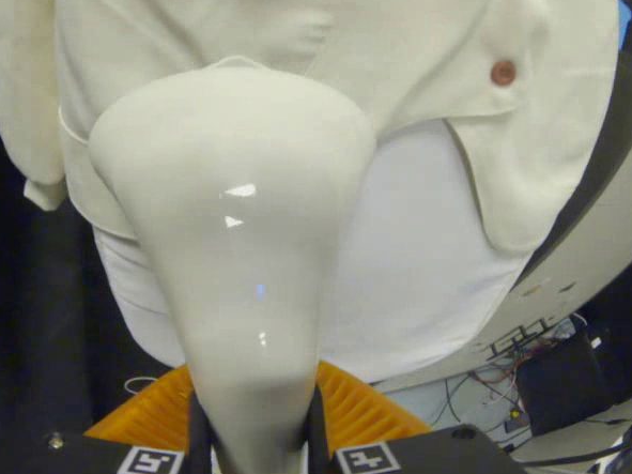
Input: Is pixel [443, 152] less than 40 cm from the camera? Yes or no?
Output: yes
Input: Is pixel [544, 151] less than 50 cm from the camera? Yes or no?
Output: yes
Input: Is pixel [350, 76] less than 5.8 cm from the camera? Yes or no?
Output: no
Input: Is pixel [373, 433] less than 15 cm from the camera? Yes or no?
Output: yes
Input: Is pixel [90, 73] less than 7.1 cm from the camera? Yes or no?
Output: no
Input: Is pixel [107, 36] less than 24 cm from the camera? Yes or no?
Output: yes
